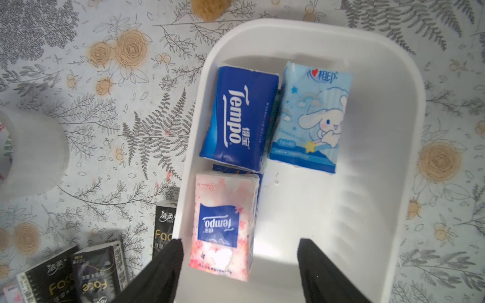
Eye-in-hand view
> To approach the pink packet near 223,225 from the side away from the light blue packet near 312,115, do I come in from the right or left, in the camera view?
left
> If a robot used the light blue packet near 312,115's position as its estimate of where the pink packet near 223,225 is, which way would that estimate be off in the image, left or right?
right
